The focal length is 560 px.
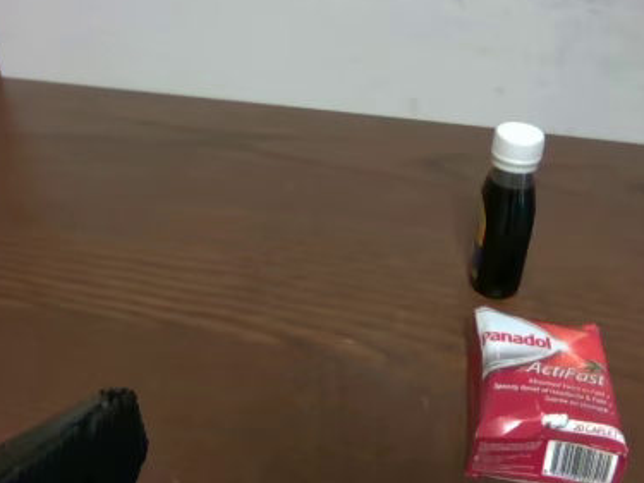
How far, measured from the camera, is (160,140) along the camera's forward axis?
568 mm

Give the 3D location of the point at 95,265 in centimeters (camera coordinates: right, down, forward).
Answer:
(-15.4, 1.6, 40.6)

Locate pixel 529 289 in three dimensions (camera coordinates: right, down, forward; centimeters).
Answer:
(14.2, 3.3, 36.7)

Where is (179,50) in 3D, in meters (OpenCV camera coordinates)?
(-0.154, -0.208, 0.623)

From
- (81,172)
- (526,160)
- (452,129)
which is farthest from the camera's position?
(452,129)

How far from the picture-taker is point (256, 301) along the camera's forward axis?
0.369m

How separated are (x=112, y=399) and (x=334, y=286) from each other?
289 mm

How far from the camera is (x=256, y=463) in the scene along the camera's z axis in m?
0.275

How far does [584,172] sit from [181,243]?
1.186 feet

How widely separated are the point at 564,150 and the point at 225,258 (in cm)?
35.3

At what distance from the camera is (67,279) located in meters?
0.394

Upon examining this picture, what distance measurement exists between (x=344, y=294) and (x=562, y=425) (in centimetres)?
16.6

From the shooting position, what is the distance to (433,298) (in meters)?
0.365

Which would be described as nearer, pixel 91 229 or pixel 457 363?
pixel 457 363

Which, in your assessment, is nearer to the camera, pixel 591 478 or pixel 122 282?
pixel 591 478

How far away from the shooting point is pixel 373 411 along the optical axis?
0.966ft

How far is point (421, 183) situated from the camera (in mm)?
487

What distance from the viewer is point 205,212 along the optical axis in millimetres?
459

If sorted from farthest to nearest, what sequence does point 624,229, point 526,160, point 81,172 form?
1. point 81,172
2. point 624,229
3. point 526,160

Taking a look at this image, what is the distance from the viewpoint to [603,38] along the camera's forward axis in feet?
1.596

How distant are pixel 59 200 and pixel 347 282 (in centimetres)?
25.6

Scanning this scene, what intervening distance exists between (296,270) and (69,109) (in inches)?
15.25

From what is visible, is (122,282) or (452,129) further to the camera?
(452,129)
